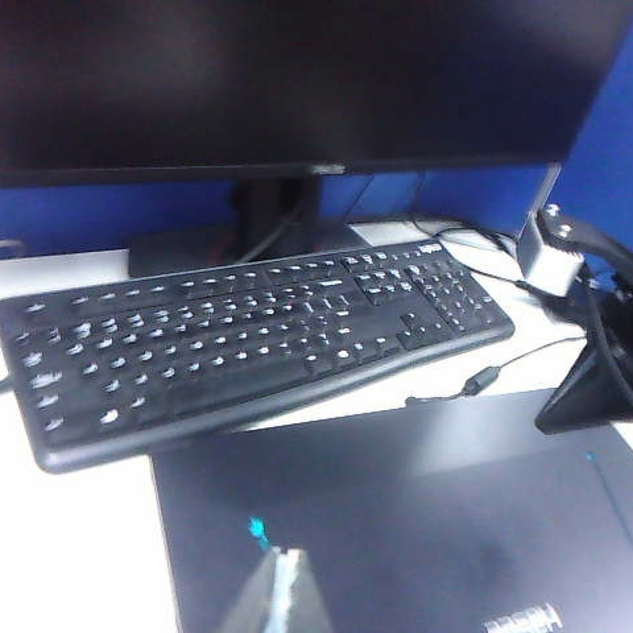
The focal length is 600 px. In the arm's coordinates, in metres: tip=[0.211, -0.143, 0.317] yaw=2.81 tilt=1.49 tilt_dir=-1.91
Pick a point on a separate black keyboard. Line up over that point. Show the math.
Separate black keyboard: at (241, 336)
Spot straight below the gripper: below the image
Gap right in the image ≈ -0.042 m
Gap up in the image ≈ 0.319 m
Image right, in the arm's axes = (cos(yaw), sin(yaw)) = (cos(2.81), sin(2.81)) = (-0.946, 0.326)
Image up, in the arm's axes = (-sin(yaw), cos(yaw)) = (-0.326, -0.946)
Move = gap right * image right + gap up * image up = -0.042 * (-0.946, 0.326) + 0.319 * (-0.326, -0.946) = (-0.064, -0.315) m
Goal = tip + move = (0.211, -0.143) + (-0.064, -0.315) = (0.147, -0.458) m
Length of the move = sqrt((-0.064)^2 + (-0.315)^2) = 0.321 m
Lined up to begin with (within 0.02 m)? 0.321 >= 0.02, so no
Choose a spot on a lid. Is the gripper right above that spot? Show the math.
Lid: at (438, 528)
Spot straight below the gripper: below the image
Gap right in the image ≈ 0.103 m
Gap up in the image ≈ 0.183 m
Image right, in the arm's axes = (cos(yaw), sin(yaw)) = (cos(2.81), sin(2.81)) = (-0.946, 0.326)
Image up, in the arm's axes = (-sin(yaw), cos(yaw)) = (-0.326, -0.946)
Move = gap right * image right + gap up * image up = 0.103 * (-0.946, 0.326) + 0.183 * (-0.326, -0.946) = (-0.157, -0.140) m
Goal = tip + move = (0.211, -0.143) + (-0.157, -0.140) = (0.054, -0.283) m
Length of the move = sqrt((-0.157)^2 + (-0.140)^2) = 0.210 m
Lined up (within 0.02 m)? 0.210 >= 0.02, so no
